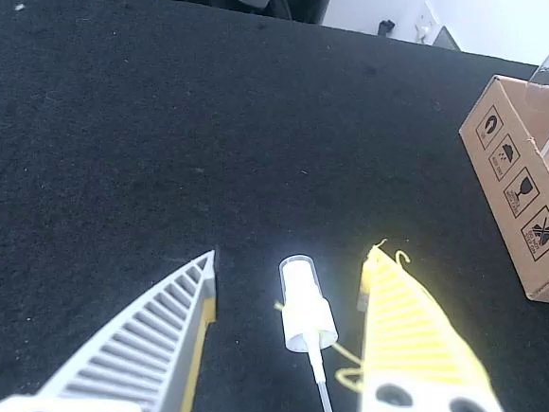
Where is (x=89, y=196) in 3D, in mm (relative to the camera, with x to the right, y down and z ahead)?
(-102, -5, 237)

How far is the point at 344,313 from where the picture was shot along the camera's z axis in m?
0.220

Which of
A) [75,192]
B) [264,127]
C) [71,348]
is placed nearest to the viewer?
[71,348]

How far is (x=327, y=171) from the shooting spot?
289 mm

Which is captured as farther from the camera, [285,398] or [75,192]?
[75,192]

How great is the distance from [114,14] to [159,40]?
52mm

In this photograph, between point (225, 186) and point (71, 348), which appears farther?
point (225, 186)

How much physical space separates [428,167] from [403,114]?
6.3 centimetres

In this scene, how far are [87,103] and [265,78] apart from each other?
0.453 ft

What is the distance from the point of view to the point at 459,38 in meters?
1.324

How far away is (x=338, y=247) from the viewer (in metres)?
0.248

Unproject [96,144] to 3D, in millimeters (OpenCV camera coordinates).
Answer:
(-110, -38, 264)

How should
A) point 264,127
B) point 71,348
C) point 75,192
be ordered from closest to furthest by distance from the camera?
point 71,348, point 75,192, point 264,127

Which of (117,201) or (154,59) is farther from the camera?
(154,59)

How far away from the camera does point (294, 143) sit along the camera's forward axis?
302 millimetres

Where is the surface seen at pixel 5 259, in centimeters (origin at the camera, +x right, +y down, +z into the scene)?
(-12.7, 2.5, 20.2)

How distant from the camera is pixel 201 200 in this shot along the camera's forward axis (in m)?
0.251

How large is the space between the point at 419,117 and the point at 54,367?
308 mm

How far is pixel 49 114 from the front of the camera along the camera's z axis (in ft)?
0.893

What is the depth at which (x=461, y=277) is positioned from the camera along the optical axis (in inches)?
9.90

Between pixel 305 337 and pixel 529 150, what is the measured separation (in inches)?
7.50

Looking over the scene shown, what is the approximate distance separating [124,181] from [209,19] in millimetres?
215

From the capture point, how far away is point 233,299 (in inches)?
8.38
